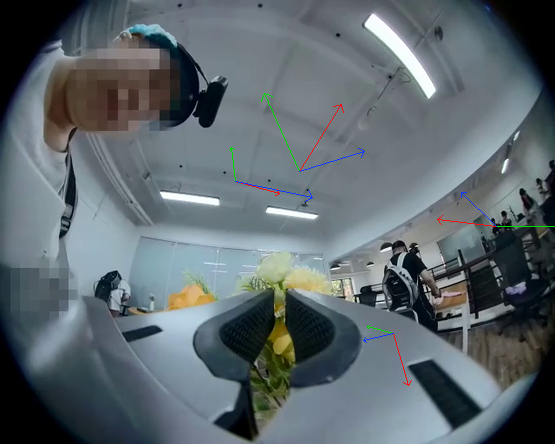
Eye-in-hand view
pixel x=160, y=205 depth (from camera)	3.2 metres
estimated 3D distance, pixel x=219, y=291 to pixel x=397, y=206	4.6 metres
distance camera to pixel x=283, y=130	2.3 metres
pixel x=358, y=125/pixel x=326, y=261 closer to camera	pixel x=358, y=125
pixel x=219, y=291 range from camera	2.8 metres
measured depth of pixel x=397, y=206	2.4 metres
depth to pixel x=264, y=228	4.1 metres
